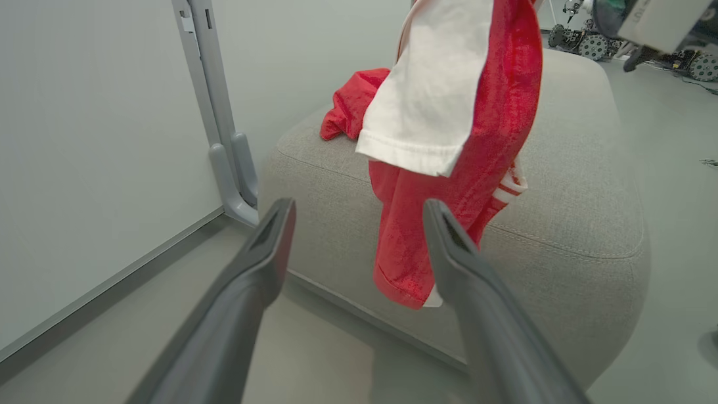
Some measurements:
How much greater is the camera distance to the spot at (x=236, y=36) than to the spot at (x=447, y=50)? In cm, please.
Answer:
about 49cm
i need the depth for the spot at (x=514, y=186)
In cm, please.
Answer:
about 22cm
Could you estimate how far the spot at (x=76, y=120) is from the camera? In cm, please.
Answer:
about 46cm
Guess how far the spot at (x=695, y=303) is from the lens. In cm, please.
Answer:
about 65cm
Give me the depth of the spot at (x=463, y=309). In cm, please.
Answer:
about 8cm
How far from the camera would you say the spot at (x=524, y=5) is? In cm, please.
Answer:
about 17cm
how far apart the spot at (x=514, y=186) and the spot at (x=524, y=5)
In cm, please.
Answer:
about 11cm
